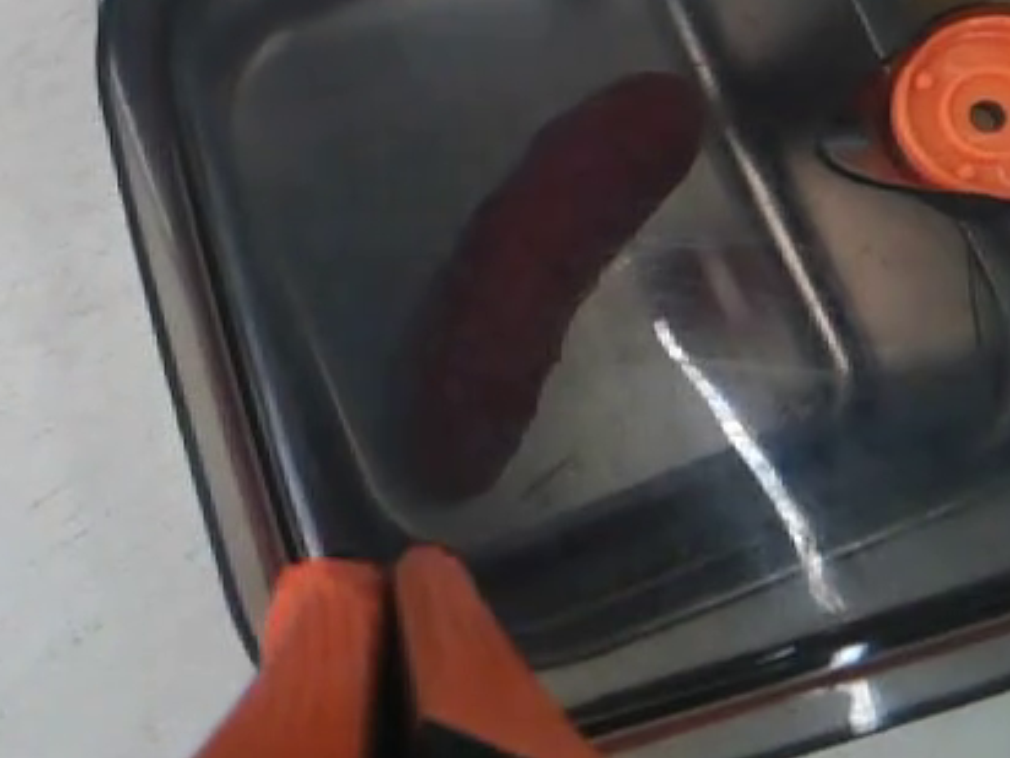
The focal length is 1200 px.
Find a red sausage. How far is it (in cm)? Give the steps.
Location: (604, 165)
Opposite edges: (411, 468), (655, 74)
Size in pixels = √((655 − 411)² + (468 − 74)²) = 463 px
Real size ≈ 9.3 cm
Depth = focal length × real size ÷ size in pixels = 1200 × 9.3 ÷ 463 = 24.1 cm
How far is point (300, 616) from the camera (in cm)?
10.1
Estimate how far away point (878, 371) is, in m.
0.240
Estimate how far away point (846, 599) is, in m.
0.182
